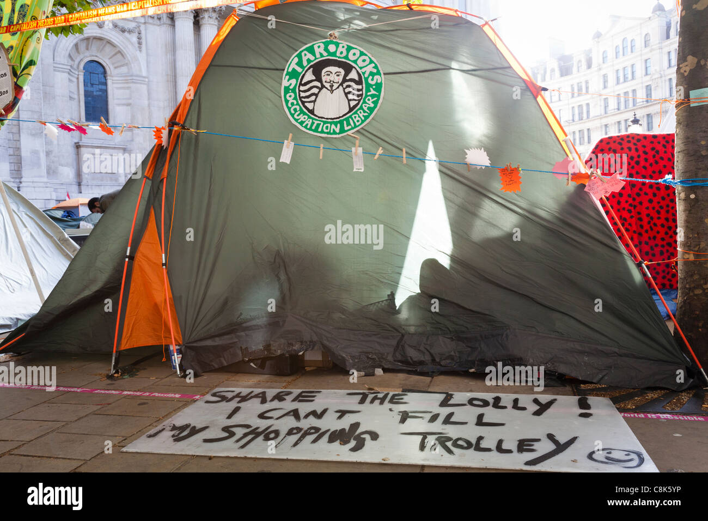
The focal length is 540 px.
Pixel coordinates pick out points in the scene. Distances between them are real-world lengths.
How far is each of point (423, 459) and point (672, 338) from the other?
7.97 feet

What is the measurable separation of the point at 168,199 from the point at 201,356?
1488 millimetres

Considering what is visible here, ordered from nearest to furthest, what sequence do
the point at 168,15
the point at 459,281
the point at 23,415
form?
the point at 23,415
the point at 459,281
the point at 168,15

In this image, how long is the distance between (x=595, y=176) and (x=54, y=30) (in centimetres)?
812

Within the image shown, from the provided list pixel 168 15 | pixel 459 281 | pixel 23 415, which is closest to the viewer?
pixel 23 415

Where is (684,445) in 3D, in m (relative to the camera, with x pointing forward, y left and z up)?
(3.05, -1.86, -1.04)

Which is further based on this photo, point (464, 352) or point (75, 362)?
point (75, 362)

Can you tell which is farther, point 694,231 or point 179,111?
point 179,111

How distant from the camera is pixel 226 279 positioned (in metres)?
4.84

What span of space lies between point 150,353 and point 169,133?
86.8 inches

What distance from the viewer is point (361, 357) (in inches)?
178

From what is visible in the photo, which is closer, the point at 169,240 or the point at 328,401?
the point at 328,401

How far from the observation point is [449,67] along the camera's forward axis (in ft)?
15.5

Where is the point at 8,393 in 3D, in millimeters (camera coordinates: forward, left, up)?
(4367, 2772, -1066)

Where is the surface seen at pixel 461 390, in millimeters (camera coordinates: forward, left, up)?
(4129, -813, -987)

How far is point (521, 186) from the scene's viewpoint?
15.0ft

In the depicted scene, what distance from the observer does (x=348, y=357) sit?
4.51 m

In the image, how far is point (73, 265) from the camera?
5199mm

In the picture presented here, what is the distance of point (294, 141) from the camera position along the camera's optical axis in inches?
192

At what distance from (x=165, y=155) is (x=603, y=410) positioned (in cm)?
424

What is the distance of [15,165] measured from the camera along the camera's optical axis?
19828 mm

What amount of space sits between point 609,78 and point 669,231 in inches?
1986

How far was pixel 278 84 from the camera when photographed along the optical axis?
4891 mm
